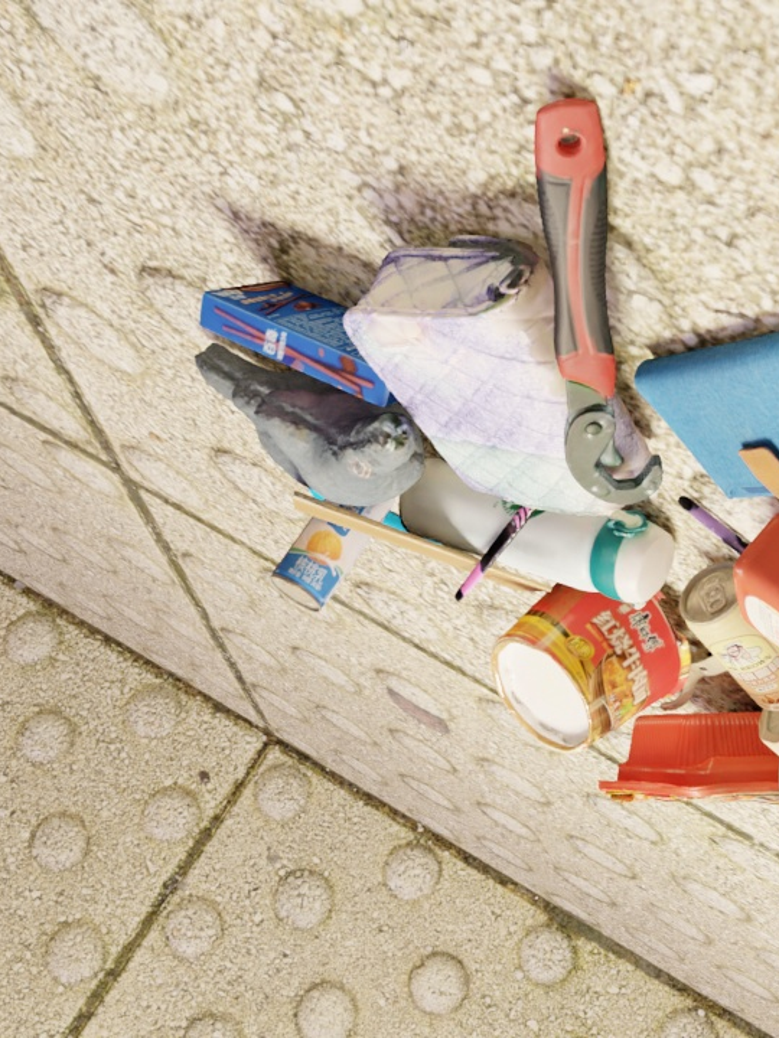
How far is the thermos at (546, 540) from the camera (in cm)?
99.7
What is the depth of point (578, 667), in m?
1.002
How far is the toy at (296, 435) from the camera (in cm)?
99.1
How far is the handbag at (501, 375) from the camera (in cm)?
81.0
